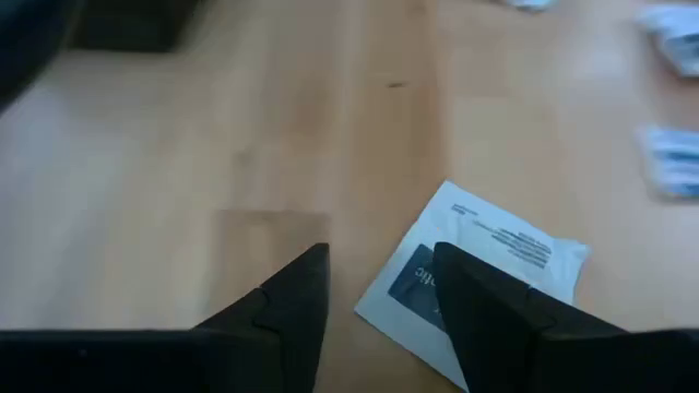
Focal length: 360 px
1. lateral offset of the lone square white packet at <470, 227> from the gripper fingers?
The left-right offset of the lone square white packet at <470, 227> with respect to the end effector is 3.0 centimeters right.
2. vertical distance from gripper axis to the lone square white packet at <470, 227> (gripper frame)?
In the gripper's frame, the lone square white packet at <470, 227> sits relative to its pointing line, up or down, at 0.5 centimeters up.
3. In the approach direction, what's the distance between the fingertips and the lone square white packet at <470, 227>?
Depth-wise, along the approach, the lone square white packet at <470, 227> lies in front of the fingers by 1.4 centimeters.
